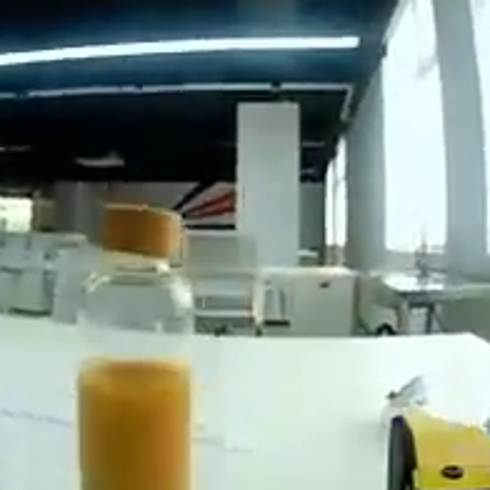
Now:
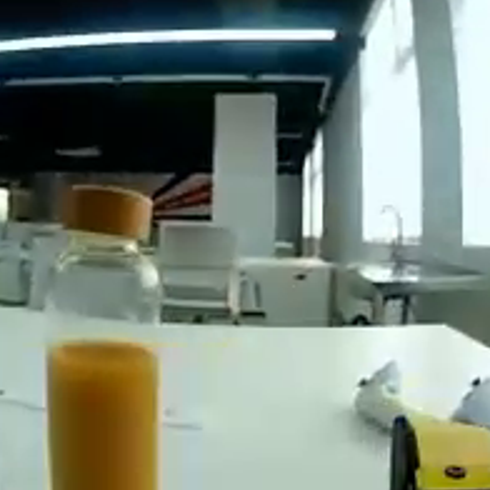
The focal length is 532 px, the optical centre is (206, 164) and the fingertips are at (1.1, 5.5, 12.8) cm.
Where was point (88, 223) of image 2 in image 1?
[121, 243]
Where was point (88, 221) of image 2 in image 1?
[121, 241]
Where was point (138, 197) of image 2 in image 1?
[169, 216]
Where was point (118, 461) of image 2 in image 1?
[146, 478]
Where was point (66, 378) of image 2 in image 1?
[94, 393]
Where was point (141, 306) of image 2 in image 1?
[168, 318]
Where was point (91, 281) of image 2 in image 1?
[118, 298]
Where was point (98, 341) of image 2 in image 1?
[125, 354]
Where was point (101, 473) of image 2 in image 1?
out of view
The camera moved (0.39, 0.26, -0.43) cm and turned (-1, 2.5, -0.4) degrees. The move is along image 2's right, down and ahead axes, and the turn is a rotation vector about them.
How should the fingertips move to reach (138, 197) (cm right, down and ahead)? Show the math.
In image 1: (169, 216)
Lens distortion: small
Corrected for the turn = (169, 216) rotated by (1, -2.5, 0.4) degrees = (145, 206)
Parallax in y = 206 - 197 = 9 px, too small to triangulate
Depth ~ 28.2 cm
Right of the camera = (x - centre x) * depth / focal length = (138 - 206) * 28.2 / 532 = -3.6 cm
Down from the camera = (y - centre y) * depth / focal length = (197 - 164) * 28.2 / 532 = 1.7 cm
Offset = (right, down, depth) - fingertips = (-3.6, 1.7, 28.2) - (1.1, 5.5, 12.8) = (-4.7, -3.8, 15.4) cm
Between the fingers? no
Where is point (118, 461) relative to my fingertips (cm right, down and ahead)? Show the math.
In image 1: (146, 478)
Lens distortion: too large to triangulate
Depth ~ 25.1 cm
Right of the camera ~ -4.7 cm
Down from the camera ~ 16.0 cm
Offset = (right, down, depth) - fingertips = (-4.7, 16.0, 25.1) - (1.1, 5.5, 12.8) = (-5.8, 10.5, 12.3) cm
Between the fingers? no
